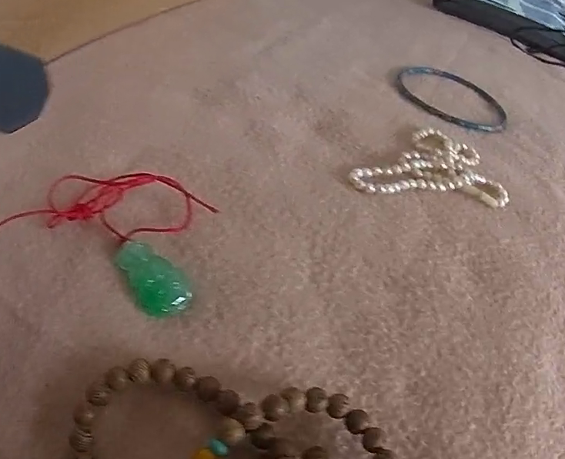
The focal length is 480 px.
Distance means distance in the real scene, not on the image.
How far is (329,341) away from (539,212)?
0.14 metres

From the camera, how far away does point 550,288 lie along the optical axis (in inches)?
6.69

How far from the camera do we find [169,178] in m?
0.18

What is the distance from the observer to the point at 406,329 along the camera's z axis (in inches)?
5.71

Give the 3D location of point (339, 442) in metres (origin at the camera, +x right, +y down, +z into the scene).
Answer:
(0.015, 0.055, 0.114)

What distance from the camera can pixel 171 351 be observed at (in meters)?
0.13

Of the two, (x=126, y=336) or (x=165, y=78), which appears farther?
(x=165, y=78)

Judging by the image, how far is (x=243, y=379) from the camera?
4.90 inches

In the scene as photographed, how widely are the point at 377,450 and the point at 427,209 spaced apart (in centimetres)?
10.8

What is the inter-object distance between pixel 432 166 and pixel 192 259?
118 millimetres

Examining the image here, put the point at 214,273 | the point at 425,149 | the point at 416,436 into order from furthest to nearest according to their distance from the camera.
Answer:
the point at 425,149 → the point at 214,273 → the point at 416,436

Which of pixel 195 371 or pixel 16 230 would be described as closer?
pixel 195 371

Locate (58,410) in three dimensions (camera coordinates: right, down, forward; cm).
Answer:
(-6.1, 4.6, 11.0)

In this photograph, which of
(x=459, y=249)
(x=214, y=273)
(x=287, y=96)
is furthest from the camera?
(x=287, y=96)

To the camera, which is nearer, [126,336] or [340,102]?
[126,336]

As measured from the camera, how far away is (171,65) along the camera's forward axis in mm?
249

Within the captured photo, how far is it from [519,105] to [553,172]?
0.08m

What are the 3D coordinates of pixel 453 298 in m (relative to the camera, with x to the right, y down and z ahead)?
(0.060, 0.022, 0.158)

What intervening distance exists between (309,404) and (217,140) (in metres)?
0.12

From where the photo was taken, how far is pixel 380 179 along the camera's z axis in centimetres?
19.6

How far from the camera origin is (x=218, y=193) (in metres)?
0.18

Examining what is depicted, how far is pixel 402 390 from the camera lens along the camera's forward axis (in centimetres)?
12.9

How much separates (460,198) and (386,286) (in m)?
0.07
